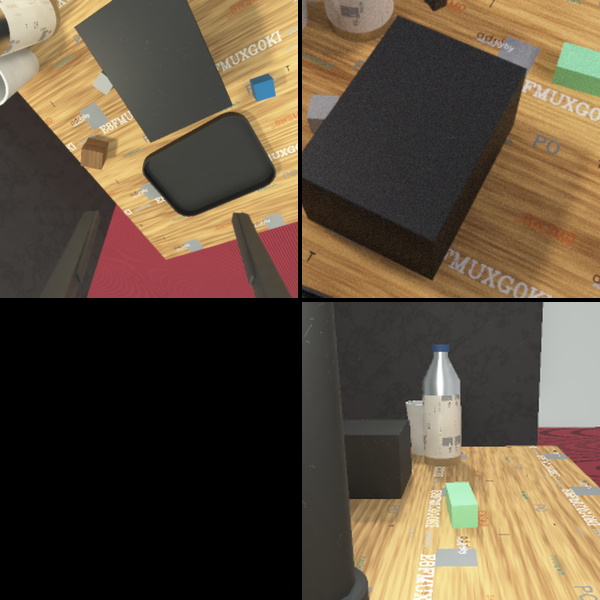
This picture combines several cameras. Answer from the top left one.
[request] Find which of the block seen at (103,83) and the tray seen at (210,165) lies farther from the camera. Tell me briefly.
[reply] The tray, I'd say.
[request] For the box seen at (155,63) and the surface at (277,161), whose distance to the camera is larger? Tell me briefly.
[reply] Looks like the surface at (277,161).
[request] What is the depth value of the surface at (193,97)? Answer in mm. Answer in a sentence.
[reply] The depth is 318 mm.
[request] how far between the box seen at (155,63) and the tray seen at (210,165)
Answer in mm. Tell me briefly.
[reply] ~247 mm
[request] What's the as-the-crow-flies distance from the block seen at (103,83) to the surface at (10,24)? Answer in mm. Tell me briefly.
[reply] 147 mm or so.
